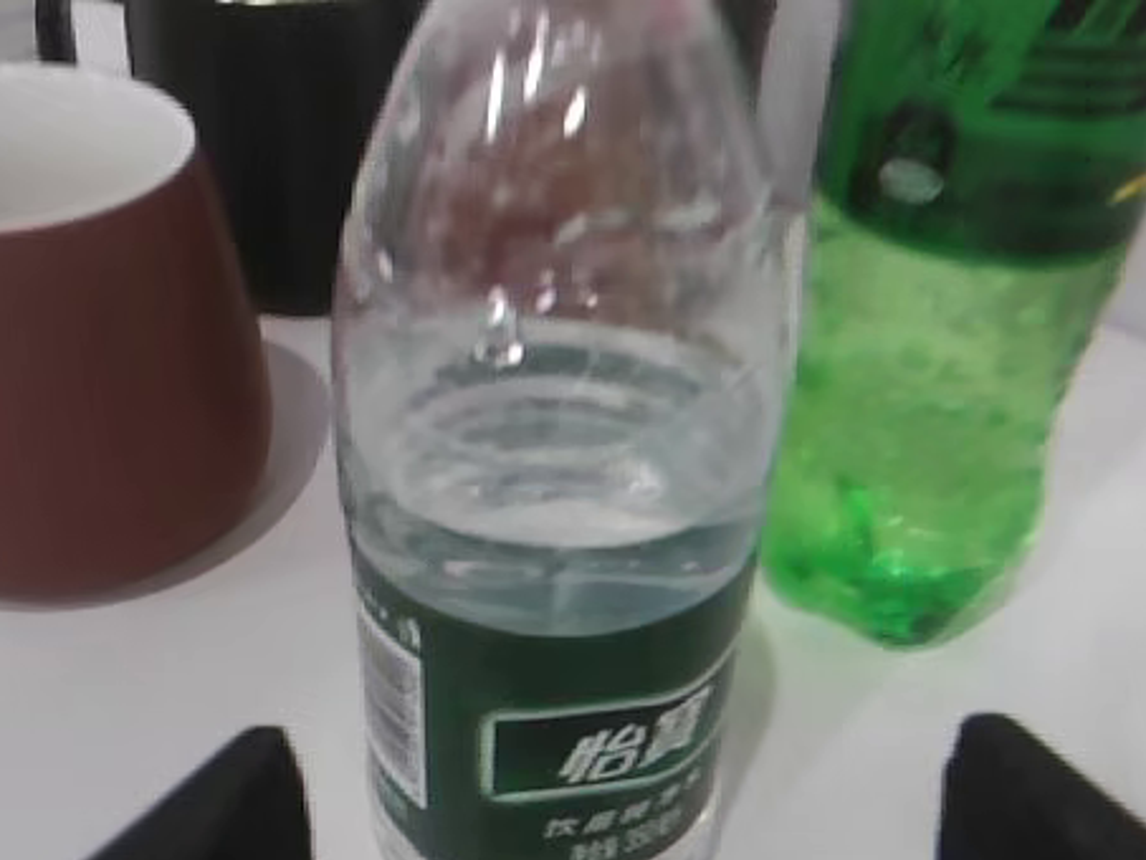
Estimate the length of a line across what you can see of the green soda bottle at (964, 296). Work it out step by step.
Real size ≈ 5.3 cm
Edge pixels: (811, 247), (1091, 337)
Size in pixels = √((1091 − 811)² + (337 − 247)²) = 294 px
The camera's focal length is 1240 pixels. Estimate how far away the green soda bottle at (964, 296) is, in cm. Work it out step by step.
Depth = focal length × real size / size in pixels = 1240 × 5.3 / 294 = 22.4 cm
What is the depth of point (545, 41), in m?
0.123
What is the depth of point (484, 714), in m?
0.153
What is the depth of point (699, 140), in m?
0.132
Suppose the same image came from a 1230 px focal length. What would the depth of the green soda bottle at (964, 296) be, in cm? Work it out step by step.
Depth = focal length × real size / size in pixels = 1230 × 5.3 / 294 = 22.2 cm
